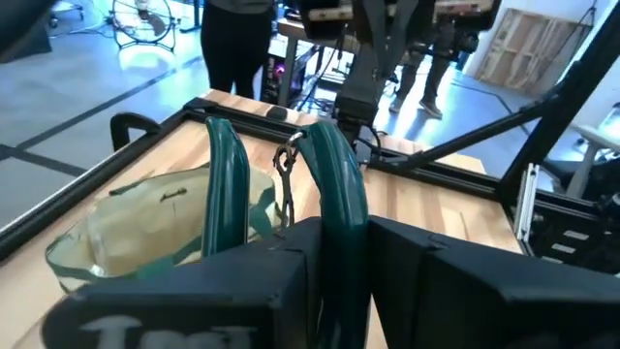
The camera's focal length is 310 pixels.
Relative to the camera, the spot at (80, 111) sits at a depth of 87 inches.
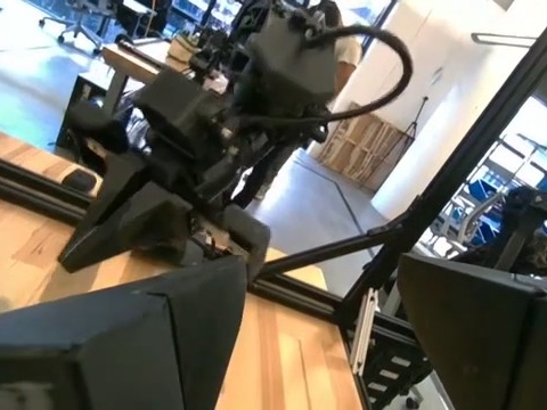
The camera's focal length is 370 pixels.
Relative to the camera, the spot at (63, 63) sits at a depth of 147 inches.
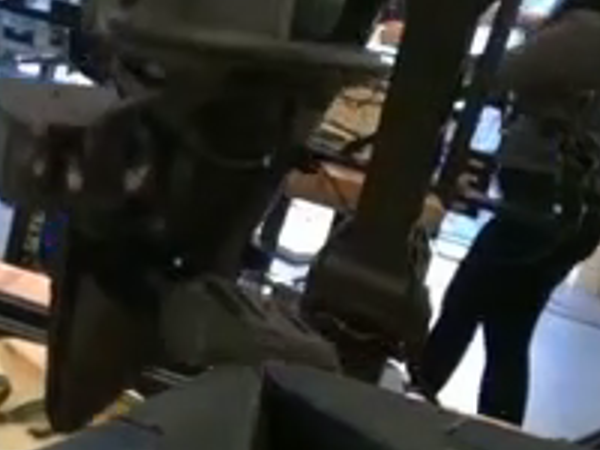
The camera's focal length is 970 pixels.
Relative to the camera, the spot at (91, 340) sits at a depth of 14 inches.
